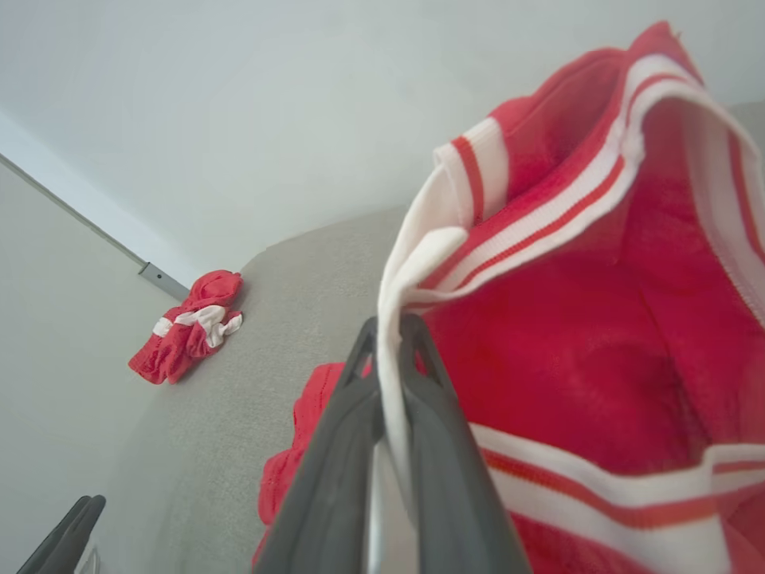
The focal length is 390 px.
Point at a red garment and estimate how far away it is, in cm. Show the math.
Pixel: (192, 329)
Edges: (146, 379), (242, 279)
Span in pixels = sqrt((242 - 146)**2 + (379 - 279)**2) = 139 px
Real span ~ 18.7 cm
Depth = focal length * real span / span in pixels = 390 * 18.7 / 139 = 52.5 cm
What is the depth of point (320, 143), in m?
0.633
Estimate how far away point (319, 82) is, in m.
0.548
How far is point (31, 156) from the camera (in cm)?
88.1
